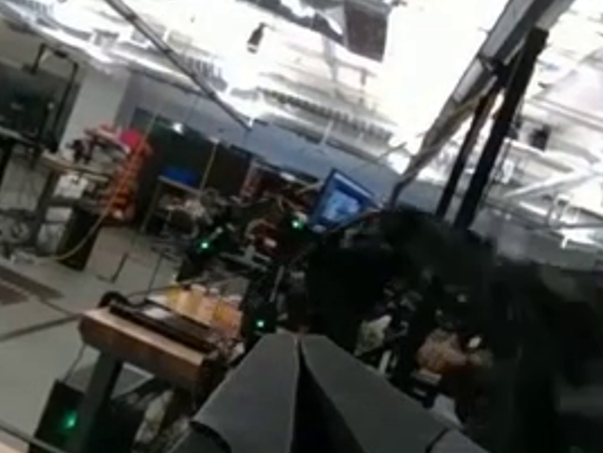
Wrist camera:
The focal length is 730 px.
Operator: What's the depth of the spot at (181, 334) in this frame?
Robot: about 1.82 m
Operator: Tell me if the spot at (37, 104) is beyond 7 m from the camera.
Robot: nope
Operator: Where along the depth axis is the spot at (86, 215), counting from the camera?
Robot: about 5.39 m
Operator: From this vantage point, how far off is the spot at (86, 21)?
Robot: about 5.35 m
Operator: Tell me the distance between the camera and the spot at (343, 113).
Robot: about 5.49 m
Operator: If I drew a straight line from the spot at (86, 215) to the spot at (37, 104), how long would it be?
Robot: about 0.90 m
Operator: Say whether the spot at (428, 66) is located less than 10 m from the camera that shot this.
Robot: yep
Operator: Can you tell how far the spot at (154, 206) is from the camera?
Robot: about 5.43 m
